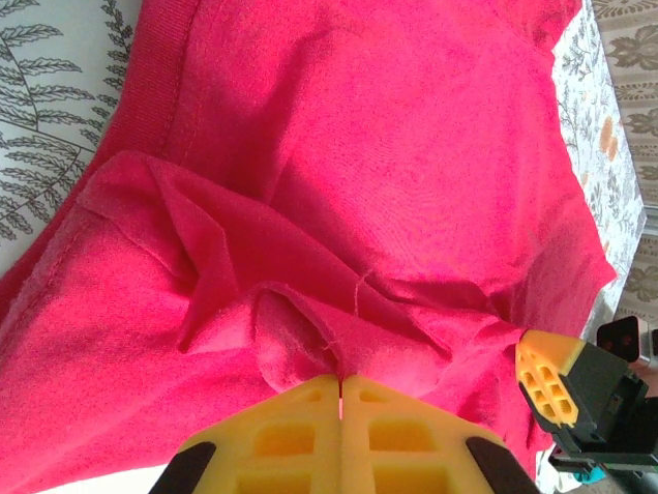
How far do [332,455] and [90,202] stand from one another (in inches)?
3.92

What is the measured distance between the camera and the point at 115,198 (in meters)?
0.12

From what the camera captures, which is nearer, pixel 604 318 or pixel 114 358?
pixel 114 358

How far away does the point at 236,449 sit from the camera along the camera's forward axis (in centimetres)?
6.3

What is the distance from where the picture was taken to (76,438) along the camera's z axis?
4.96 inches

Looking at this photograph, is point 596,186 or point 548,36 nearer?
point 548,36

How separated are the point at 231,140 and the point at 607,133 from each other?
47.3 centimetres

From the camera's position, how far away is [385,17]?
0.616ft

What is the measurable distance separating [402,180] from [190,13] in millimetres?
132

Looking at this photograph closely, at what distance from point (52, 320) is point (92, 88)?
0.229ft

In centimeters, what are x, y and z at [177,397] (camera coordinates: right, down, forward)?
(-5.8, 5.7, 15.3)

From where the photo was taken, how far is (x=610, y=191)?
508 mm

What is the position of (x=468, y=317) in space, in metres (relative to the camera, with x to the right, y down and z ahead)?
(0.096, 0.048, 0.276)

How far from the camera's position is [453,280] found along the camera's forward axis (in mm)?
282

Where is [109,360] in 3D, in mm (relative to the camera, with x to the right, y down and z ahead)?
(-70, 36, 127)

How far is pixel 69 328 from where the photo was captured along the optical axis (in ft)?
0.39

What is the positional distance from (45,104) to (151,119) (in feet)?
0.09

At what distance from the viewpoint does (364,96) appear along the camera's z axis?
189 millimetres

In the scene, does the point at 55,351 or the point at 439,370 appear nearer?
the point at 55,351

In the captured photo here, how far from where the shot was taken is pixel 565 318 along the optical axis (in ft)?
1.51

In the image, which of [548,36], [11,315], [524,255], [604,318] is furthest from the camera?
[604,318]

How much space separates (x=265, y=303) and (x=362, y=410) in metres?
0.06

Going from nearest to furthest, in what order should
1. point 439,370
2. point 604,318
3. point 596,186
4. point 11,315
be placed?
1. point 11,315
2. point 439,370
3. point 596,186
4. point 604,318
